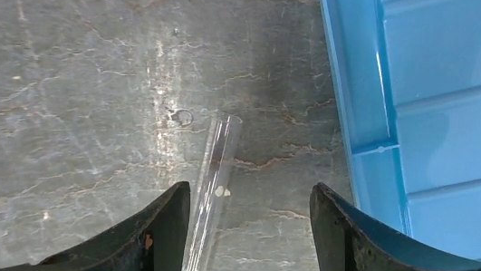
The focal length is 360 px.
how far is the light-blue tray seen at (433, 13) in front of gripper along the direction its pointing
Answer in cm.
~4.6 cm

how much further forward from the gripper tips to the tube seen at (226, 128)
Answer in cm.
~3.3 cm

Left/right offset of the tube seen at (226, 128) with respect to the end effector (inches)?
left 0.4 in

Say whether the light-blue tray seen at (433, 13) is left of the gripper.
no

